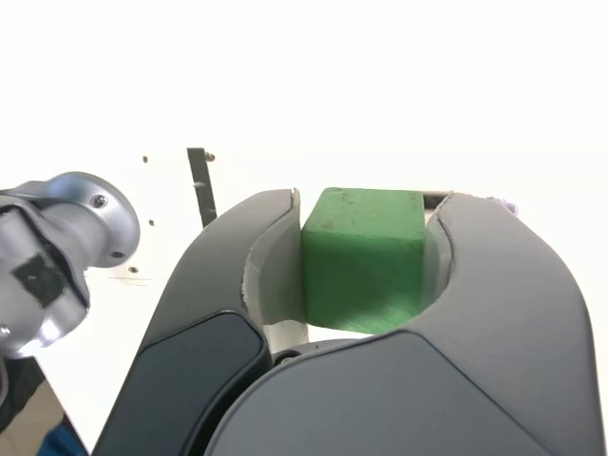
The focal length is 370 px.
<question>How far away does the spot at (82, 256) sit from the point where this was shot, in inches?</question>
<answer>12.8 in</answer>
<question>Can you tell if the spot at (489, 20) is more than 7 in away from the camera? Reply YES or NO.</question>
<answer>YES</answer>
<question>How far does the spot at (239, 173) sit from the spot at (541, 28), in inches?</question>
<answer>9.9 in</answer>
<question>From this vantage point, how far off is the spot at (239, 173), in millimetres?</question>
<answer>335 mm</answer>
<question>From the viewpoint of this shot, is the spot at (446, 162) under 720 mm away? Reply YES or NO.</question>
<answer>YES</answer>
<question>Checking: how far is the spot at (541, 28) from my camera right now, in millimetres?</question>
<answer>253 mm</answer>
